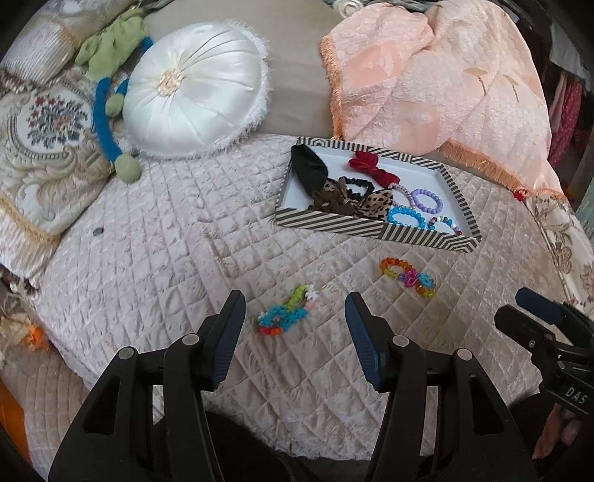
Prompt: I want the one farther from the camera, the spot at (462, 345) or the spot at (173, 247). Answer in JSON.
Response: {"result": "spot at (173, 247)"}

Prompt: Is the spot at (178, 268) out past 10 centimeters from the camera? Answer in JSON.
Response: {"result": true}

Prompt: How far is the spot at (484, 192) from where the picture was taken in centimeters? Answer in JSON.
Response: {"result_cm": 43}

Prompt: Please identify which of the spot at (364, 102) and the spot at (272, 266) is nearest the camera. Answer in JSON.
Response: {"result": "spot at (272, 266)"}

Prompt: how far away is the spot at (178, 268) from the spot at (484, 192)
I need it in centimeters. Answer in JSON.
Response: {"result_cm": 68}

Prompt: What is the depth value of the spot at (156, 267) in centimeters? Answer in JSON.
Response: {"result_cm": 27}

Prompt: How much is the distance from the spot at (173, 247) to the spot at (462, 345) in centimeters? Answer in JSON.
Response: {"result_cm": 40}

